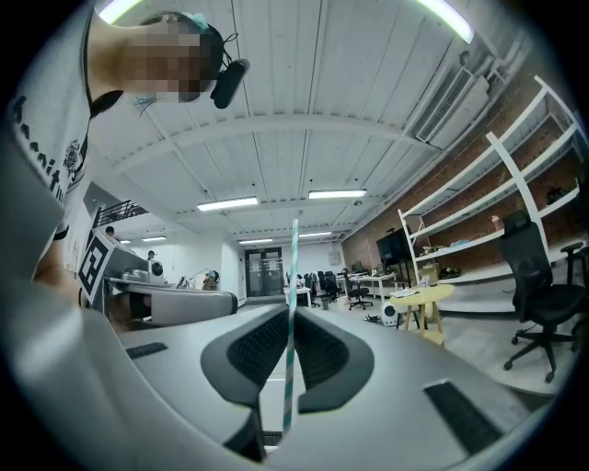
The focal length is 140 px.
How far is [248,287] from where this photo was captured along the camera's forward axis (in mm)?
4812

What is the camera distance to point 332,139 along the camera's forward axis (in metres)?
1.680

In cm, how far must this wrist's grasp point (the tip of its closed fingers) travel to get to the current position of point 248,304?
543.6

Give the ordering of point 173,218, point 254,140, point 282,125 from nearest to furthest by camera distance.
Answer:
point 282,125 < point 254,140 < point 173,218

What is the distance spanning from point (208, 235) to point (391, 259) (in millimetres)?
4933

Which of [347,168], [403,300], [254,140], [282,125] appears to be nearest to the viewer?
[403,300]

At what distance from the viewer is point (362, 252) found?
4.423 m

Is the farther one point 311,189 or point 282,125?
point 311,189

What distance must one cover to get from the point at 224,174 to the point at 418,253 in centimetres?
372.2

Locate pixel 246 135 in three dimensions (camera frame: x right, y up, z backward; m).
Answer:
(-0.599, 1.236, -1.492)

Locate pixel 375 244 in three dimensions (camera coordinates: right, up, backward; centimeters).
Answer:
(237.9, -31.6, -371.6)

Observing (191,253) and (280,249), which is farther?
(280,249)

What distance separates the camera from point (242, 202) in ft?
7.425

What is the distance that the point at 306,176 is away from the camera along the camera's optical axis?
93.82 inches

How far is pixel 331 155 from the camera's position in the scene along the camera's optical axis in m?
1.952

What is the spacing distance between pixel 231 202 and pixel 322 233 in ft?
10.197

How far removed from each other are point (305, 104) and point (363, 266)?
15.103 feet

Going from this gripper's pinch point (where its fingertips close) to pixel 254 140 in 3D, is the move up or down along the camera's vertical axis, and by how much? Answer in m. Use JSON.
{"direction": "up", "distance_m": 1.269}

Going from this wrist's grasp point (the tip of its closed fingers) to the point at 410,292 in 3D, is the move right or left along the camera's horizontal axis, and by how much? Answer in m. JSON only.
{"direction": "right", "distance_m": 1.082}

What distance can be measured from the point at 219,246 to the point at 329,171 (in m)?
3.510

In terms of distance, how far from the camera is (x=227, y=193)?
2.549 meters

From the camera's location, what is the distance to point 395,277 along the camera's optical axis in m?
2.690

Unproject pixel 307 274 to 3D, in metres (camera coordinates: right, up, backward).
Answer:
(0.386, -1.122, -3.679)

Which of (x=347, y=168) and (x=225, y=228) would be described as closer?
(x=347, y=168)

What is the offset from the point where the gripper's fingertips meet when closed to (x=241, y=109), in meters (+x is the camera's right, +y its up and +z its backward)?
(-0.562, 1.416, -1.056)

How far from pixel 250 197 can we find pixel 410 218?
3.129 metres

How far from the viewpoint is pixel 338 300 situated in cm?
361.7
